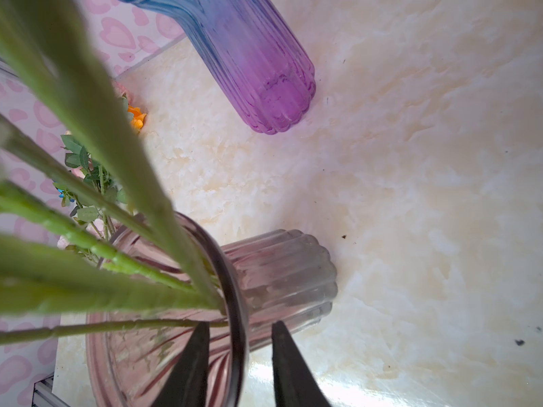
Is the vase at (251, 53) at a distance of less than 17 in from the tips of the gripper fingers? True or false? True.
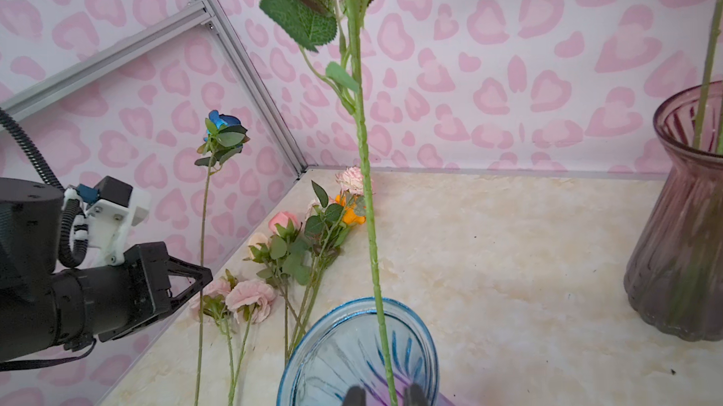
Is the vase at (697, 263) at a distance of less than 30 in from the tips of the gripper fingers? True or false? True.
